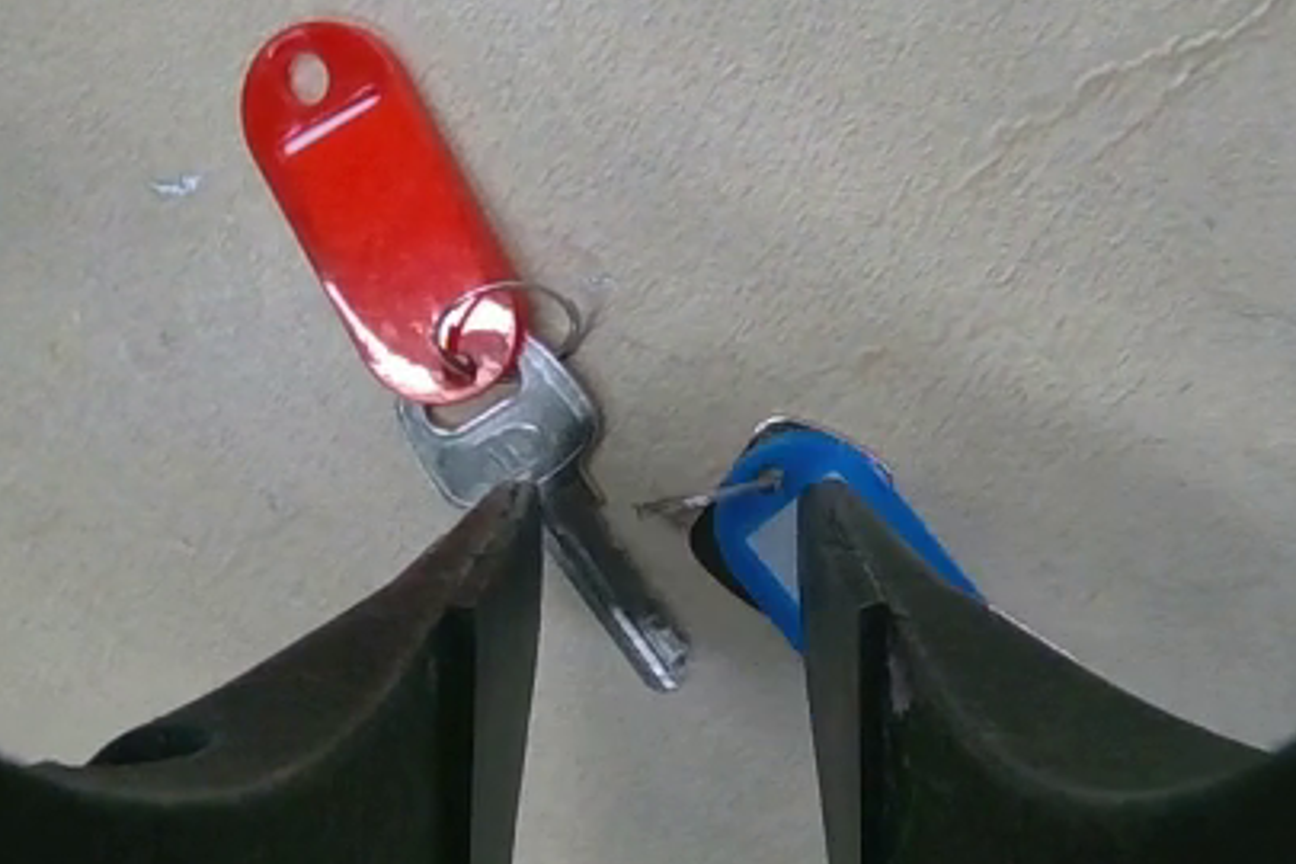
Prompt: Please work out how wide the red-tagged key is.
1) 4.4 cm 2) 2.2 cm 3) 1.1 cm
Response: 2)

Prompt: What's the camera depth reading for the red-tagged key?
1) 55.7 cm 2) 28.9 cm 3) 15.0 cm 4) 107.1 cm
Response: 3)

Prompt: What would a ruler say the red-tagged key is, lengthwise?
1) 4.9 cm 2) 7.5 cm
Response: 1)

